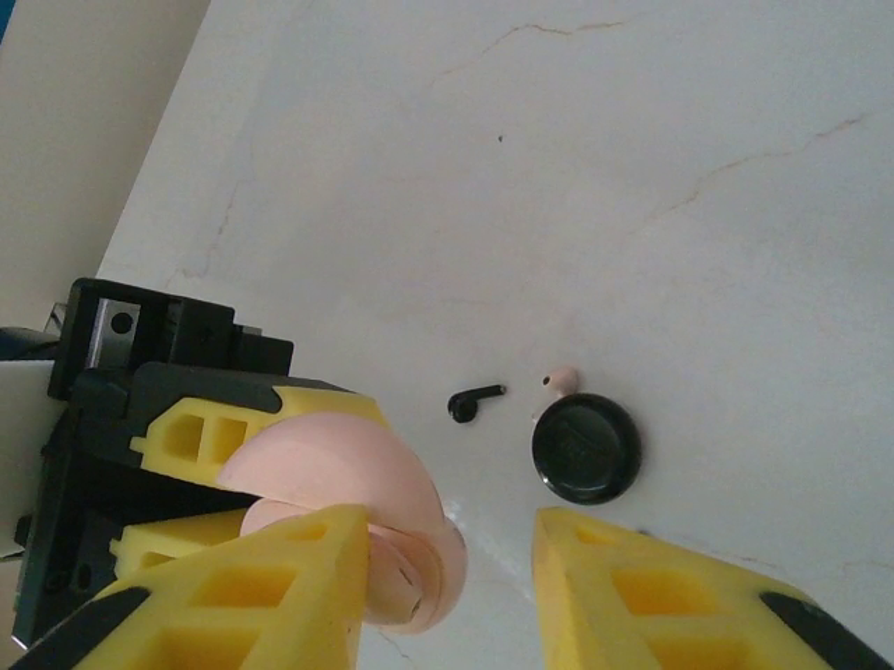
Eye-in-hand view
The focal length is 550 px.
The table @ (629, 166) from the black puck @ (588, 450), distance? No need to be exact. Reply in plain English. roughly 0.14 m
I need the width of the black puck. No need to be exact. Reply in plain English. Looks like 0.05 m.
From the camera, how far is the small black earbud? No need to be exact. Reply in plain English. 0.29 m, roughly.
